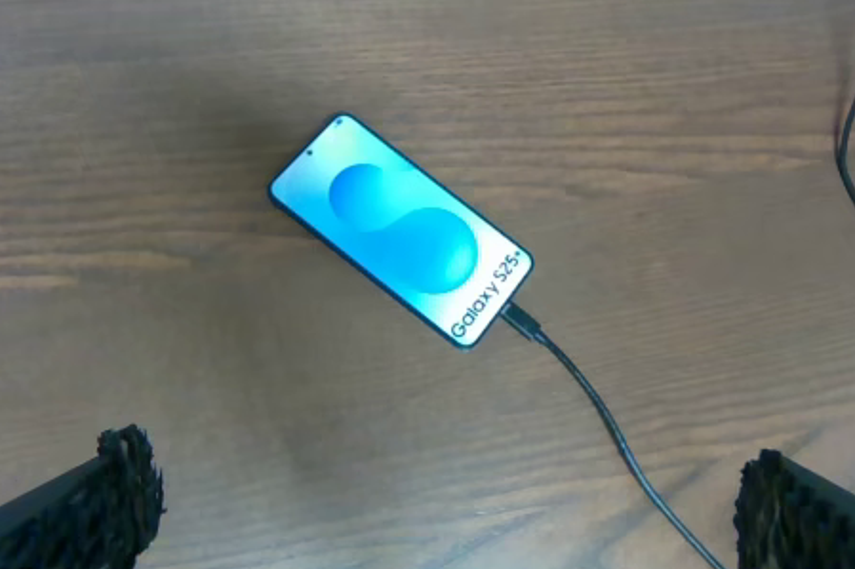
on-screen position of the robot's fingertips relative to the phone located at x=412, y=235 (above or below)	Below.
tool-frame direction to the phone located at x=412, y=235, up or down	Down.
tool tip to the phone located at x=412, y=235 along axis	27.6 cm.
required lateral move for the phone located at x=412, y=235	Left.
